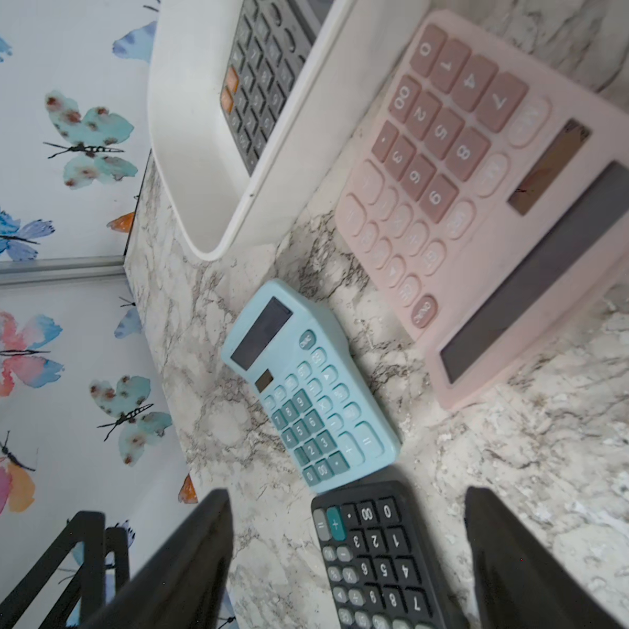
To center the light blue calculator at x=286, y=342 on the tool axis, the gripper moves 0.042 metres to the left and 0.049 metres down.
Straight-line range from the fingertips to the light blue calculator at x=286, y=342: 0.178 metres.
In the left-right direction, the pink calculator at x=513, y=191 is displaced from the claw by 0.069 metres to the right.
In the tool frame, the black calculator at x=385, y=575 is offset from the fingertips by 0.029 metres to the right, 0.167 metres down and 0.077 metres forward.
